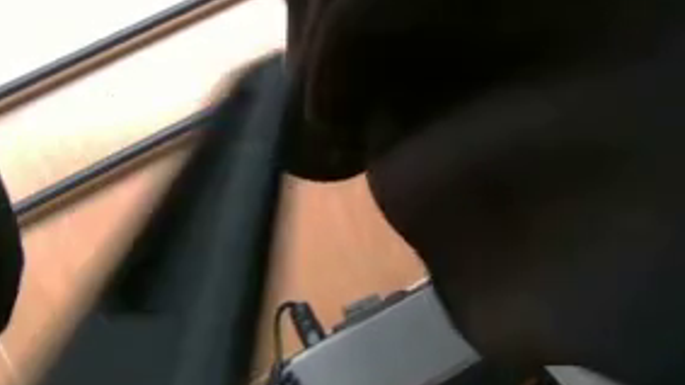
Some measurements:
Question: I'd like the distance from the camera to the surface at (347, 228).
(A) 1.24 m (B) 0.57 m
Answer: A

Question: i need the depth for the surface at (187, 112)
(A) 1.26 m (B) 12.94 m (C) 5.96 m (D) 2.74 m
Answer: A

Question: what depth is the surface at (158, 23) at
(A) 1.28 m (B) 2.53 m (C) 5.02 m
Answer: A

Question: Tell me the distance from the camera to the surface at (352, 223).
(A) 0.71 m (B) 1.24 m
Answer: B

Question: Let me check the distance from the surface at (158, 23) to the surface at (100, 90).
(A) 0.10 m (B) 0.20 m (C) 0.14 m
Answer: C

Question: How far is the surface at (352, 223) away from the surface at (214, 20)?
(A) 0.19 m (B) 0.40 m
Answer: B

